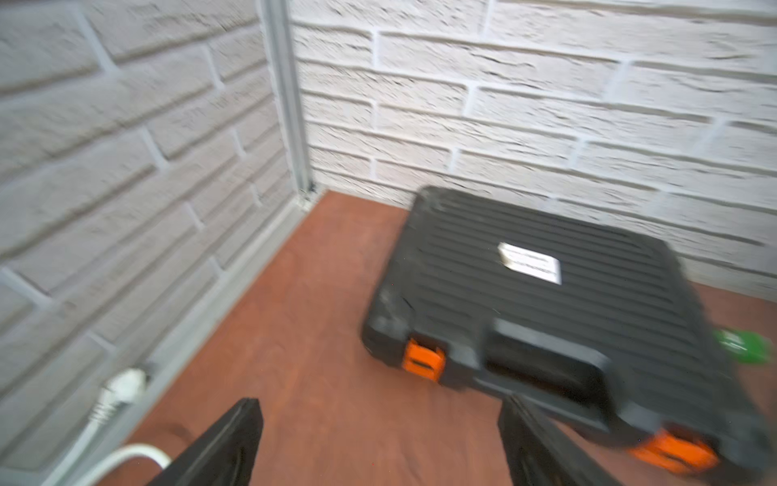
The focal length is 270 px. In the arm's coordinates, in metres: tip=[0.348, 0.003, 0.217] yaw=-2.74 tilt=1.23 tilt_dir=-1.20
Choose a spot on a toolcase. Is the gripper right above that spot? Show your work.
Toolcase: at (548, 308)
Spot straight below the gripper: (363, 477)
Error right in the image ~ 0.193 m
Error up in the image ~ 0.131 m
Image right, in the arm's axes = (cos(yaw), sin(yaw)) = (cos(-2.74), sin(-2.74)) = (-0.920, -0.391)
Image up, in the arm's axes = (-sin(yaw), cos(yaw)) = (0.391, -0.920)
Move = error right * image right + error up * image up = 0.193 * (-0.920, -0.391) + 0.131 * (0.391, -0.920) = (-0.126, -0.196) m
Target = tip + move = (0.348, 0.003) + (-0.126, -0.196) = (0.222, -0.193) m
Distance to move = sqrt((-0.126)**2 + (-0.196)**2) = 0.233 m
Lined up (within 0.02 m)? 0.233 >= 0.02, so no
